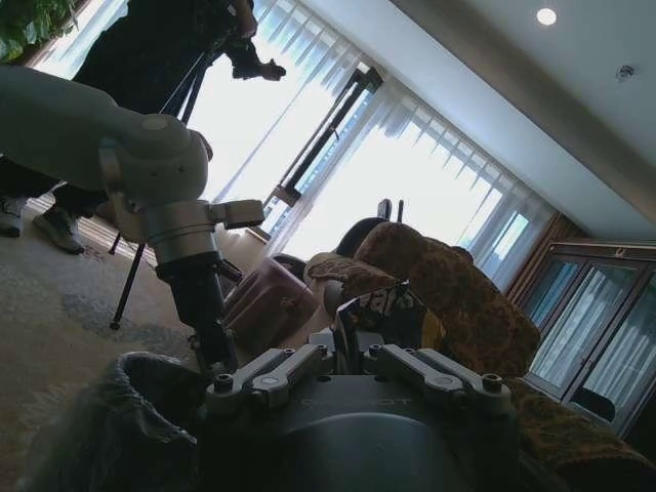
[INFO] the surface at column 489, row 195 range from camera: 3.81 m
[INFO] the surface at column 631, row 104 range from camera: 2.46 m
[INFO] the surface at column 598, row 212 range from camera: 3.37 m
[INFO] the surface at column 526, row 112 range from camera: 2.78 m
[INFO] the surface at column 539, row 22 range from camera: 2.36 m
